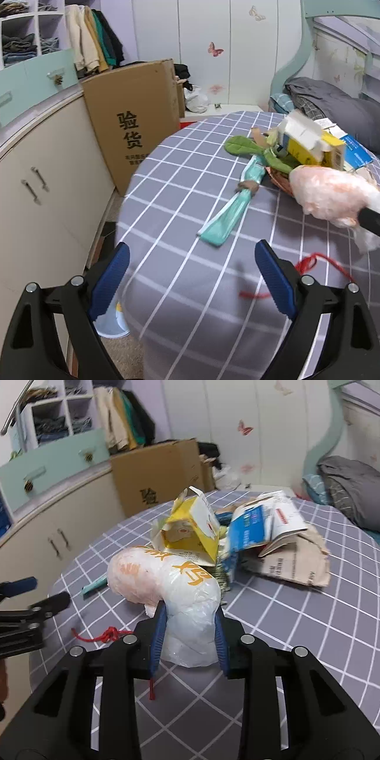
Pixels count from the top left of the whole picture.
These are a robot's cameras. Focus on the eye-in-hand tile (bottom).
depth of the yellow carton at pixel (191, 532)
0.153 metres
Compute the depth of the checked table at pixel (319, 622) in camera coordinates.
0.134 metres
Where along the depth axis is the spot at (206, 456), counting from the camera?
1.076 metres
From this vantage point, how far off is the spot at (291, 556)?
0.183 metres
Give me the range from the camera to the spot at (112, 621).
0.175 metres
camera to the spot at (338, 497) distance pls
0.663 metres
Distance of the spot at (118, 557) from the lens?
0.142 metres
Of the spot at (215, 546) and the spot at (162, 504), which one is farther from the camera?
The spot at (162, 504)
